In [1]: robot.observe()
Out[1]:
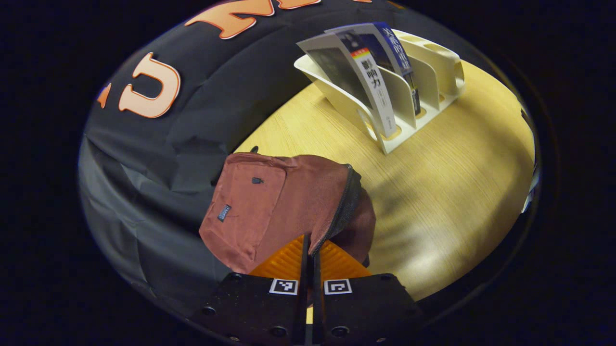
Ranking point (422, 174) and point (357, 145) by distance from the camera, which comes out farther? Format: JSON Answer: {"value": "point (357, 145)"}
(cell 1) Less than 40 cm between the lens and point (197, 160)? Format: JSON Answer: {"value": false}
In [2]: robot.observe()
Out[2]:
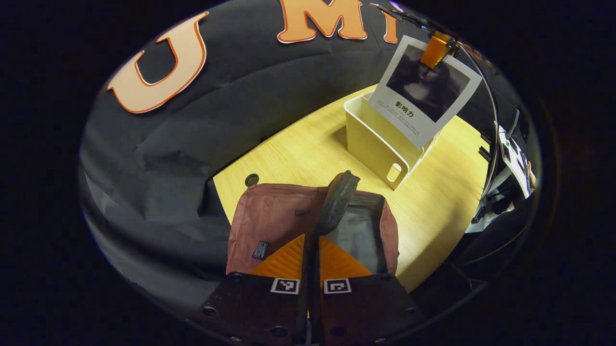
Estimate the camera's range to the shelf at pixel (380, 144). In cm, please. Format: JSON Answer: {"value_cm": 34.0}
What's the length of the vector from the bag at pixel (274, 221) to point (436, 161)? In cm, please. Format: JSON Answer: {"value_cm": 58.8}
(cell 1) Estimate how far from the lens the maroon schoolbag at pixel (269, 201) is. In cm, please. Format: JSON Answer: {"value_cm": 29.9}
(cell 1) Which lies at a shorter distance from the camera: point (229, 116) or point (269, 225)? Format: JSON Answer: {"value": "point (269, 225)"}
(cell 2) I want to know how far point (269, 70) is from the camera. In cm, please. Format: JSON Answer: {"value_cm": 33.1}
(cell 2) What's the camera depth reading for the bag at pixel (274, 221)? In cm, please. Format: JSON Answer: {"value_cm": 33.1}
